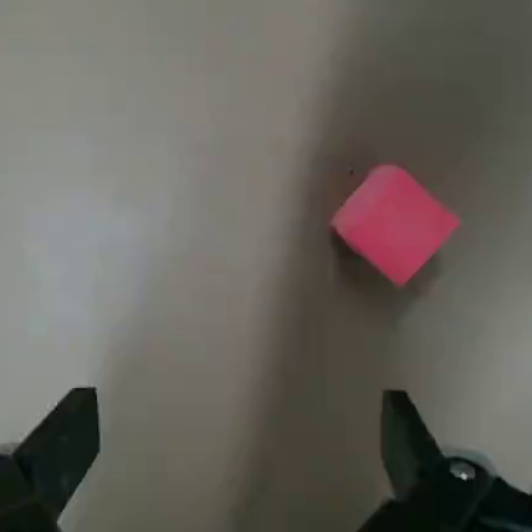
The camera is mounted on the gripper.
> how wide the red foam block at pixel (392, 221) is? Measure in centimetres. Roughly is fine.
~7 cm
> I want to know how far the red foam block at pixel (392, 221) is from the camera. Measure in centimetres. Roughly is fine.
~33 cm
